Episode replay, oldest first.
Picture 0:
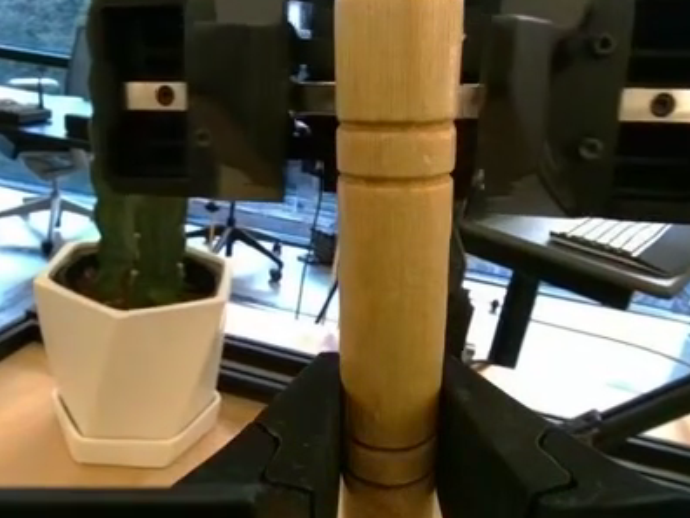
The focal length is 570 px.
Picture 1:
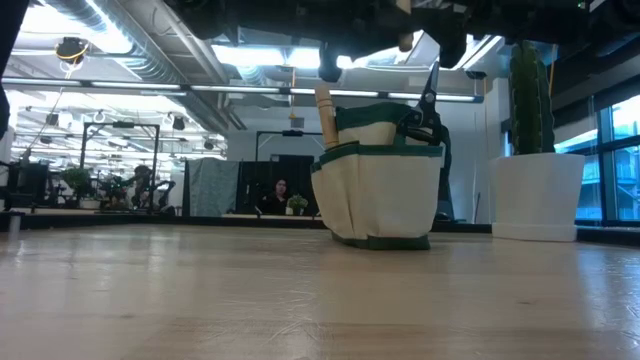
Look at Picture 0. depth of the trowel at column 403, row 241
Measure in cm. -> It's roughly 8.1 cm from the lens.
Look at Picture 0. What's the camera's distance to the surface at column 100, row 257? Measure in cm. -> About 40.1 cm from the camera.
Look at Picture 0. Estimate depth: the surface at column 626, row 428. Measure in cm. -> Approximately 45.0 cm.
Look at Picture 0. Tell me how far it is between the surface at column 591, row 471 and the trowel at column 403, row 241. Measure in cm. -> The distance is about 3.7 cm.
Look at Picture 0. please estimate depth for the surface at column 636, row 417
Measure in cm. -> The surface at column 636, row 417 sits about 44.8 cm away.
